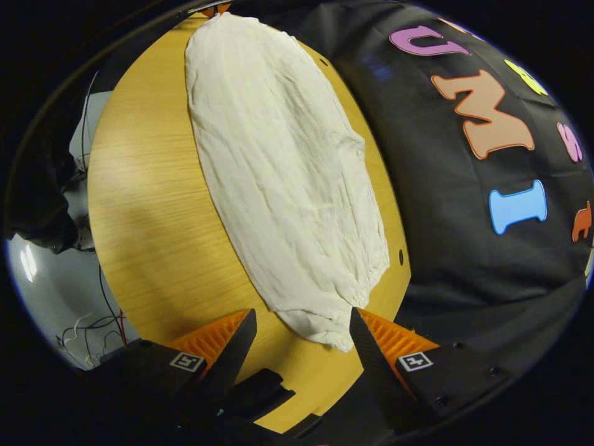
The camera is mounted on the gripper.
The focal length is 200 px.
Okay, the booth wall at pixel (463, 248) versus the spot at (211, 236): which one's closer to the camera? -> the spot at (211, 236)
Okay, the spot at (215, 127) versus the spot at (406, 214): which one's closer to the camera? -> the spot at (215, 127)
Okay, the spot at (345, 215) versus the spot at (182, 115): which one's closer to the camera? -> the spot at (182, 115)
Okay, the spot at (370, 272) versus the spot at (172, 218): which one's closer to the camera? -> the spot at (172, 218)
